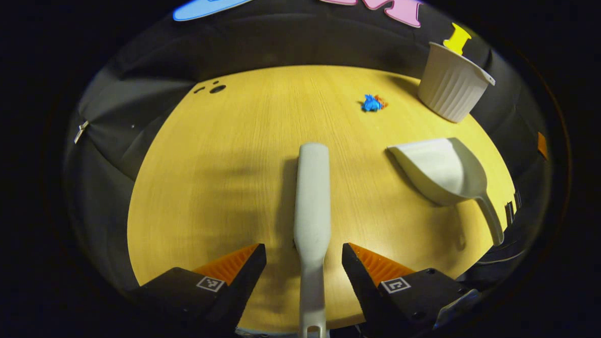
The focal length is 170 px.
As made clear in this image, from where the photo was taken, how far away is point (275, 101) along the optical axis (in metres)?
0.323

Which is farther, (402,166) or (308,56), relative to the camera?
(308,56)

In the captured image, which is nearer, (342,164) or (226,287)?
(226,287)

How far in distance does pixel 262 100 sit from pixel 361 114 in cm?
21.6

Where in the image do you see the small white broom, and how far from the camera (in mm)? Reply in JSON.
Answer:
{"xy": [311, 206], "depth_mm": 142}

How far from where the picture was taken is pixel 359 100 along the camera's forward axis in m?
0.329

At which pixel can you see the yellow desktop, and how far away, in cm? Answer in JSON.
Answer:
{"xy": [221, 181], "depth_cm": 21.8}

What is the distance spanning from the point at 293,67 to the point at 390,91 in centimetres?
32.5

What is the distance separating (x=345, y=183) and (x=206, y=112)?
0.354 m

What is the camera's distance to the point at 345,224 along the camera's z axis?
0.594 feet

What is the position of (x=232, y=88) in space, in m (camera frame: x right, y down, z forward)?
(-0.194, -0.260, 0.379)

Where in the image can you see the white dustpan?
[441, 168]

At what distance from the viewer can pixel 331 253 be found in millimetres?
162

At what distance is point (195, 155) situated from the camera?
9.73 inches

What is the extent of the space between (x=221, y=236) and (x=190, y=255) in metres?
0.065

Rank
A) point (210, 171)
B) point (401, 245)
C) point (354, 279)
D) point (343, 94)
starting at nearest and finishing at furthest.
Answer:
point (354, 279) → point (401, 245) → point (210, 171) → point (343, 94)

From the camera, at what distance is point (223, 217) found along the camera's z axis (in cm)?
18.7

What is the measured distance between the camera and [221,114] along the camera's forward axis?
0.310 metres

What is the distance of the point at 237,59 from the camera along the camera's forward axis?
0.391 m

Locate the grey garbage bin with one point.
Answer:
(453, 90)

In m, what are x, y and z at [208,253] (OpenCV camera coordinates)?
(-0.120, 0.122, 0.157)
